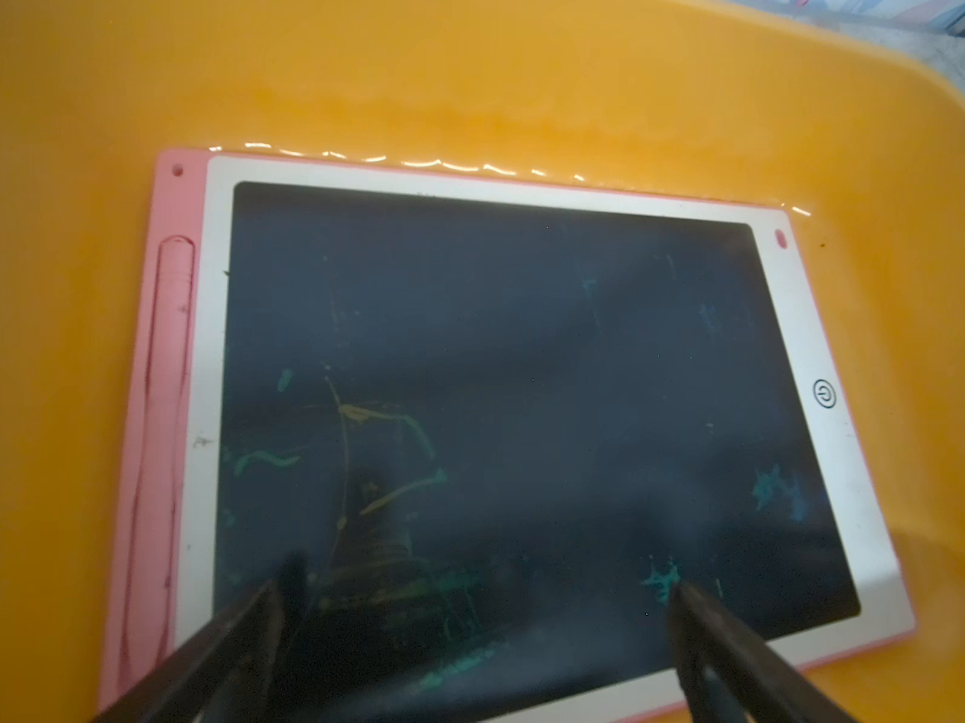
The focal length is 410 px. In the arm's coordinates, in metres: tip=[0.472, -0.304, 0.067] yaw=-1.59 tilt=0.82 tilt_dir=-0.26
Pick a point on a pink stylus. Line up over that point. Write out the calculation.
Pink stylus: at (174, 375)
Going straight down, the gripper lands at: (447, 575)
Offset right in the image ≈ -0.085 m
Offset up in the image ≈ 0.053 m
Image right, in the arm's axes = (cos(yaw), sin(yaw)) = (cos(-1.59), sin(-1.59)) = (-0.019, -1.000)
Image up, in the arm's axes = (-sin(yaw), cos(yaw)) = (1.000, -0.019)
Move = offset right * image right + offset up * image up = -0.085 * (-0.019, -1.000) + 0.053 * (1.000, -0.019) = (0.055, 0.084) m
New position = tip + move = (0.472, -0.304) + (0.055, 0.084) = (0.527, -0.220) m
Distance to move = sqrt(0.055^2 + 0.084^2) = 0.100 m
Lined up to begin with (within 0.02 m)? 0.100 >= 0.02, so no
